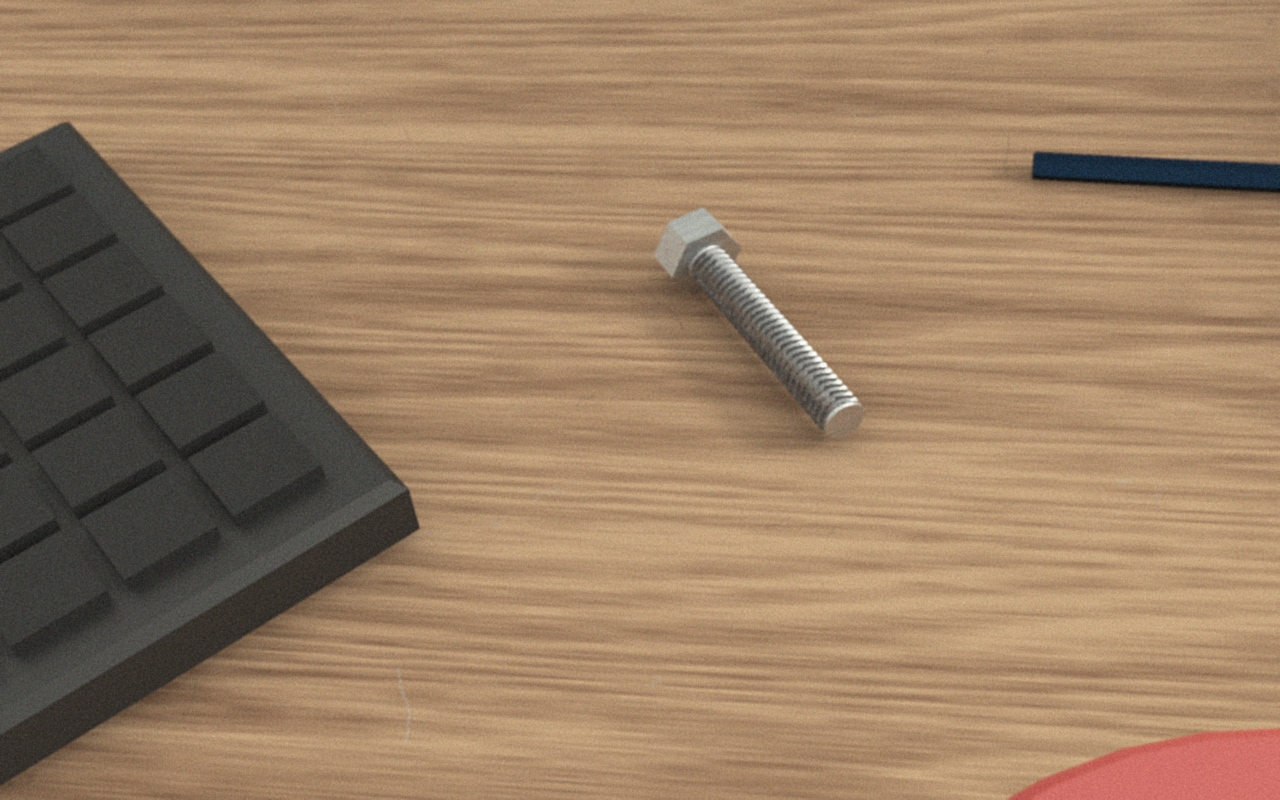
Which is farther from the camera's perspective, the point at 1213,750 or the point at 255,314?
the point at 255,314

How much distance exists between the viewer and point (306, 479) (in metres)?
0.299

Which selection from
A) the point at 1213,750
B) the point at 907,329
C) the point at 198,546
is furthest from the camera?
the point at 907,329

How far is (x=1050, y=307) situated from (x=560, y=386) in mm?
87

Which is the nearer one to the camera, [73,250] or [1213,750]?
[1213,750]

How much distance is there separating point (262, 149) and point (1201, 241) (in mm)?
186

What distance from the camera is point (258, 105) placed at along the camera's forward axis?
396mm

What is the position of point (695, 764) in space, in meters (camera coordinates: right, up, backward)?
(0.008, -0.053, -0.274)

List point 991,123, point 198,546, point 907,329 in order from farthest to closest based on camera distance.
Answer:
point 991,123, point 907,329, point 198,546

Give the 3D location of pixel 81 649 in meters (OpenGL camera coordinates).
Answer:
(-0.084, -0.037, -0.282)

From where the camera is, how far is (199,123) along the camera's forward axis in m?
0.393

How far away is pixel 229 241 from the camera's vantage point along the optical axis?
36.6 cm

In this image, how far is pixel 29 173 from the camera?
35.9 cm

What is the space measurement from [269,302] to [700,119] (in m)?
0.093

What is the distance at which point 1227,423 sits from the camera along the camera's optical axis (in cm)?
30.9

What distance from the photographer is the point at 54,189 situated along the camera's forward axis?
0.355 metres

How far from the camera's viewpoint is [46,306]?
0.337 m

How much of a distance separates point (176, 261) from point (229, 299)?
0.049 feet

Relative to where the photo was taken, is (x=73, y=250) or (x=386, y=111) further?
(x=386, y=111)

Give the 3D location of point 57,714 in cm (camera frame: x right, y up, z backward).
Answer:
(-8.7, -4.7, -28.0)

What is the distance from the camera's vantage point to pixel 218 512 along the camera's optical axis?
11.75 inches

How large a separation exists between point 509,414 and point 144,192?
10.3cm
